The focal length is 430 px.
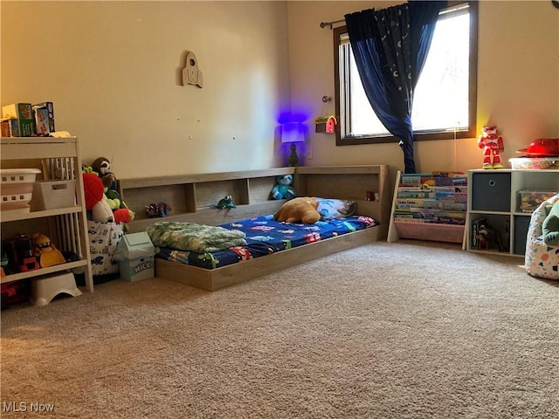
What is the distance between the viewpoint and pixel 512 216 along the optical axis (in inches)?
127

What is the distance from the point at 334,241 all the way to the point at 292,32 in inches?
105

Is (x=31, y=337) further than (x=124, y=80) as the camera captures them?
No

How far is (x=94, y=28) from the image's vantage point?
329 centimetres

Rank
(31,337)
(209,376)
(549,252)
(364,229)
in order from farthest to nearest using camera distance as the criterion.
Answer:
(364,229)
(549,252)
(31,337)
(209,376)

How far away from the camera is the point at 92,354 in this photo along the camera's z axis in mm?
1842

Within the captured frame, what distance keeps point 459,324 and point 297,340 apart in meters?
0.77

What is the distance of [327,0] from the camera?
4.51m

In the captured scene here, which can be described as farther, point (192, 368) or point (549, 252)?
point (549, 252)

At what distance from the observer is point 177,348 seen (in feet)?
6.12

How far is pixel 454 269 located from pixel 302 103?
2.67 m

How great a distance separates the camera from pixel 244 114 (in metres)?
4.44

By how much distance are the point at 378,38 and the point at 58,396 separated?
12.6 ft

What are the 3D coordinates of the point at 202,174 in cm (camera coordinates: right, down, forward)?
(-70, -32, 389)

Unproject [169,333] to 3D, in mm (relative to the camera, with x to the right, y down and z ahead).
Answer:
(-518, 584, 2021)

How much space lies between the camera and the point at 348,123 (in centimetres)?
457

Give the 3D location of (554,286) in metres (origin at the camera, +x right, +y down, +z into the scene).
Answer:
(1.61, 0.45, 2.52)

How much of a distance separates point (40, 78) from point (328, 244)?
2.42 meters

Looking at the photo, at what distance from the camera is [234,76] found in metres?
4.32

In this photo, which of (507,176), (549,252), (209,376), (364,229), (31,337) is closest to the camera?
(209,376)

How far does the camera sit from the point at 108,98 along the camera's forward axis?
11.2 feet

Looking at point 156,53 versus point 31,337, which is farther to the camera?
point 156,53

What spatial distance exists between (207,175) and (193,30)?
52.8 inches
